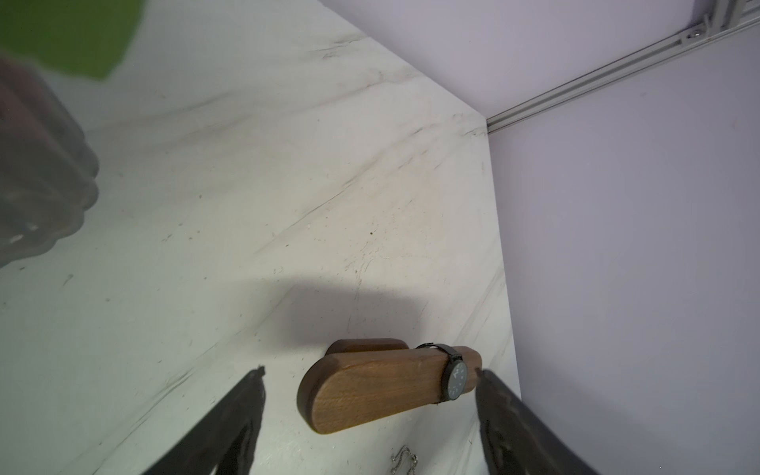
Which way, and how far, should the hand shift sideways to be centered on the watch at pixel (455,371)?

right by 8.9cm

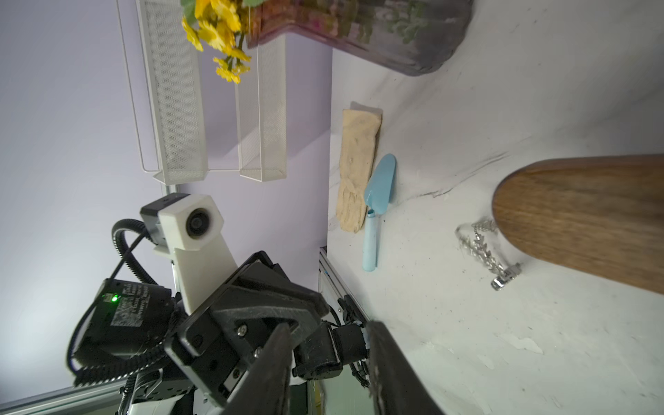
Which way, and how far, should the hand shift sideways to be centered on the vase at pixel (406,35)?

right by 7.5cm

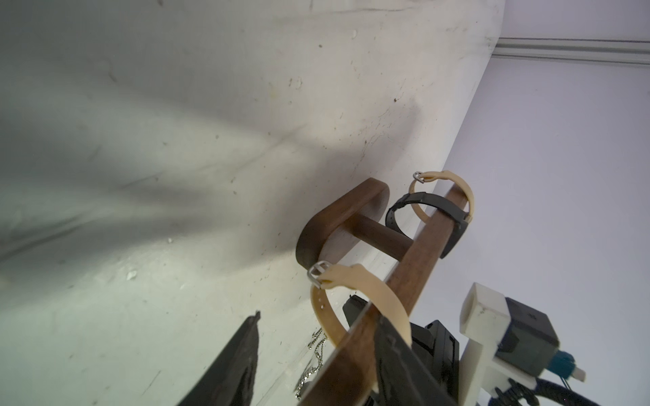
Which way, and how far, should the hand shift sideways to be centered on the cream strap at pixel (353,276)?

right by 1.9cm

